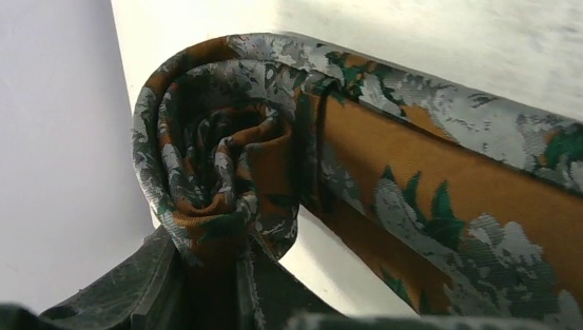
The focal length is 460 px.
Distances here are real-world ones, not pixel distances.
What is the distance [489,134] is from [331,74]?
52mm

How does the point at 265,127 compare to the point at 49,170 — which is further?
the point at 49,170

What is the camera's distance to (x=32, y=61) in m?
0.420

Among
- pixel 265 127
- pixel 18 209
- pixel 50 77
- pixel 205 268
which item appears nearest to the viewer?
pixel 205 268

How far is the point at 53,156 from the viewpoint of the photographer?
1.520 ft

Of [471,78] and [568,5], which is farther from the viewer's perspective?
[471,78]

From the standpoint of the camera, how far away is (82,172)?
48.8 cm

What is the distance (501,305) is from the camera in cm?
10.5

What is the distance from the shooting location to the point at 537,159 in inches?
3.76

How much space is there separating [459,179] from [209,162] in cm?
7.3

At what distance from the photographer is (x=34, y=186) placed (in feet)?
1.521

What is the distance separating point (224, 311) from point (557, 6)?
9.5 centimetres

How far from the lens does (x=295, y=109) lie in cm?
15.0

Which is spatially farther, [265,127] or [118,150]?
[118,150]

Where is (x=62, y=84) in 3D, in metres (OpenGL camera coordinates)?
(-0.235, 0.083, -0.443)

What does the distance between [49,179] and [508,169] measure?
482mm

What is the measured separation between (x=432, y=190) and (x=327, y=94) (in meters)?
0.044

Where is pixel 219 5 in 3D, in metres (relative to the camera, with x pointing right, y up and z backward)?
(-0.034, 0.075, -0.213)

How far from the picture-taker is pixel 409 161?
120 millimetres

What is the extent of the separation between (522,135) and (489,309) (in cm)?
4.0

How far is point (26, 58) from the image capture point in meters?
0.416

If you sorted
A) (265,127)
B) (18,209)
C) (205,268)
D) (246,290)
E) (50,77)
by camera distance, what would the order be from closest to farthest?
(246,290)
(205,268)
(265,127)
(50,77)
(18,209)

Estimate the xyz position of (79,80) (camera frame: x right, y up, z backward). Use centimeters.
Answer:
(-22.0, 8.8, -45.1)
